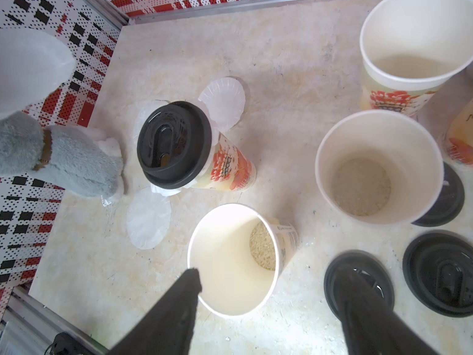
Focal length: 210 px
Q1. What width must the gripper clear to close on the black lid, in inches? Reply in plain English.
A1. About 3.2 inches across.

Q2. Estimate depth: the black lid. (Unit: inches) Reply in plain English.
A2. I'd say 8.1 inches.

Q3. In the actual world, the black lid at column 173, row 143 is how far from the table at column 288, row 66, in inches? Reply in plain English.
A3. My estimate is 11.5 inches.

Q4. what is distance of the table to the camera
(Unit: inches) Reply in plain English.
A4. 15.9 inches or so.

